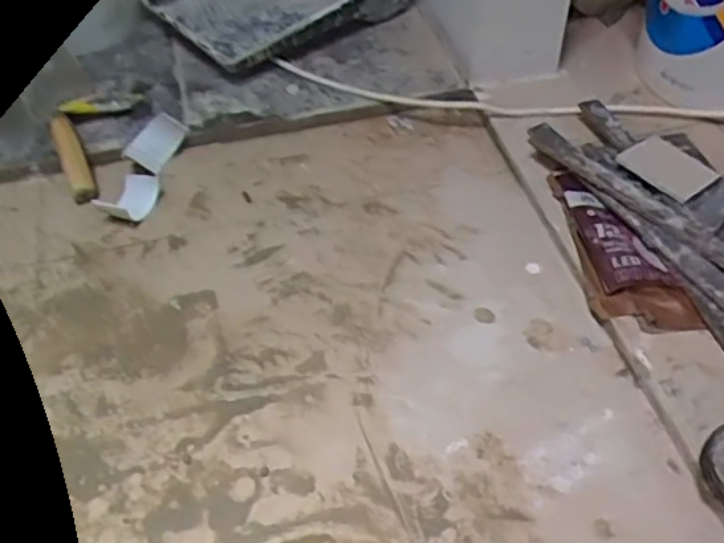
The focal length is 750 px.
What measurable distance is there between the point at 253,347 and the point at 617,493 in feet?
1.25

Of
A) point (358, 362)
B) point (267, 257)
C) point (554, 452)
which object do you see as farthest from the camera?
point (267, 257)

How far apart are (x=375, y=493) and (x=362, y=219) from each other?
13.49 inches

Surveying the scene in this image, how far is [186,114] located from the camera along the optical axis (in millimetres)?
996

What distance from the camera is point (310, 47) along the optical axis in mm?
1046

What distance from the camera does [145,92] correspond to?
1.02 meters

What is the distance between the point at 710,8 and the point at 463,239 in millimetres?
390

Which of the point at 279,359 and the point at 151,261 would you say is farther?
the point at 151,261

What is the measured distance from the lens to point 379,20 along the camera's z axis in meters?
1.11

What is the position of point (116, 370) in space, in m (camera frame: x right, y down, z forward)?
(-0.255, 0.102, 0.780)

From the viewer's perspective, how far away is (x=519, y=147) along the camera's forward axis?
0.94 metres

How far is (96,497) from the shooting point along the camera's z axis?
69.1 centimetres

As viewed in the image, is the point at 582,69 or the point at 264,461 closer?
the point at 264,461

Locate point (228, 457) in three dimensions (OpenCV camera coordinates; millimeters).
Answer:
(-126, 176, 711)

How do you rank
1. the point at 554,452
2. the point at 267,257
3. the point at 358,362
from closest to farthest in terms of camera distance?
the point at 554,452, the point at 358,362, the point at 267,257

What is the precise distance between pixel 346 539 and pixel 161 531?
0.17 meters

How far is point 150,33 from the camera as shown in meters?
1.08

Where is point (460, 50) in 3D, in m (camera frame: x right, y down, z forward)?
(0.154, -0.343, 1.170)

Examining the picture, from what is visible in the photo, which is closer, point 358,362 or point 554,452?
point 554,452

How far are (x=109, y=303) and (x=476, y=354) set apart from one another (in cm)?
40.6

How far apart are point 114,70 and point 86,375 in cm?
51.1

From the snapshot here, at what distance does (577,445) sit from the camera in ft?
2.31

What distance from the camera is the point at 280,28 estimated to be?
3.453ft
